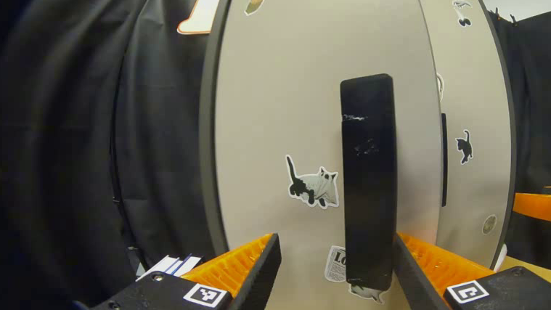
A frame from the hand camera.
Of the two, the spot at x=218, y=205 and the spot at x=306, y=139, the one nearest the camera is the spot at x=306, y=139.
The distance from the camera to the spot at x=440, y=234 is 26.8 cm.
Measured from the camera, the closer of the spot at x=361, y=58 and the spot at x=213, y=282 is the spot at x=213, y=282.
